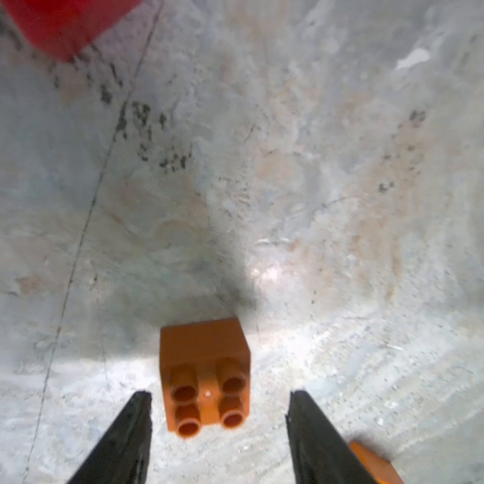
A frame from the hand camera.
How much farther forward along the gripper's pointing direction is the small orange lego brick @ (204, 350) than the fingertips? around 0.3 inches
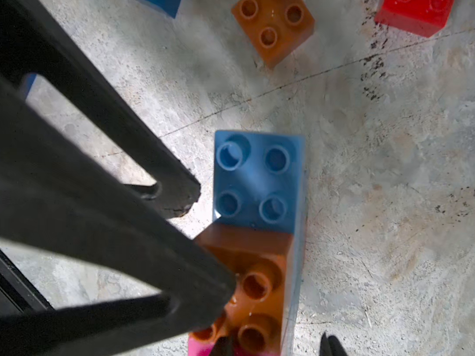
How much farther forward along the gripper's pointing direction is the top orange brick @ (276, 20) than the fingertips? around 4.2 inches
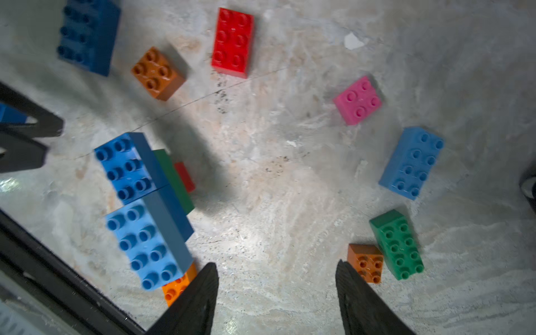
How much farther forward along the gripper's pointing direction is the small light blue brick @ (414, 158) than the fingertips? around 4.2 inches
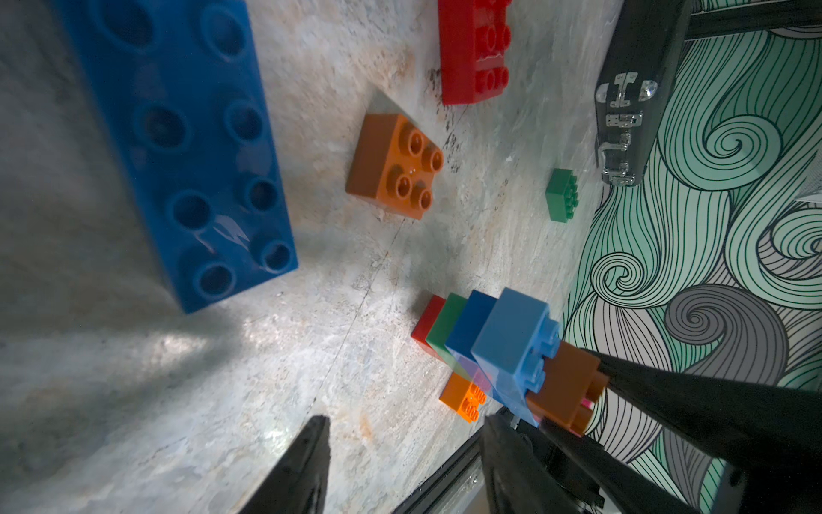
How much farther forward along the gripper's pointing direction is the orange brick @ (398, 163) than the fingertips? around 2.3 inches
